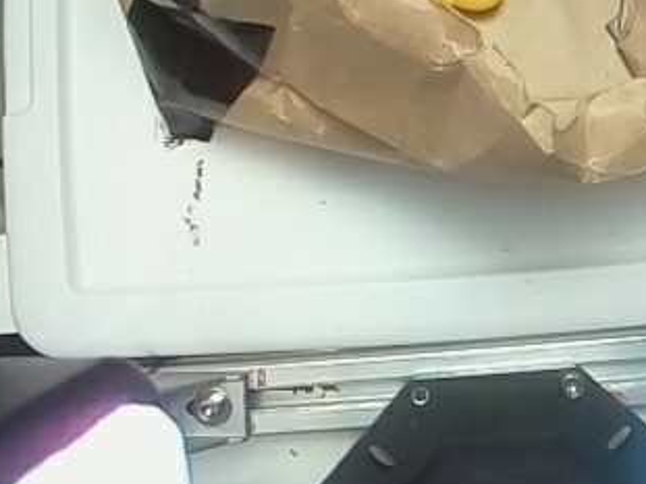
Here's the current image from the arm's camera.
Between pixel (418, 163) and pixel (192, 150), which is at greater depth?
Pixel (192, 150) is the more distant one.

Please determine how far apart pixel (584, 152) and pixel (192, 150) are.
Best guess: 7.2 inches.

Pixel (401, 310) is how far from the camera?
About 11.5 inches from the camera.

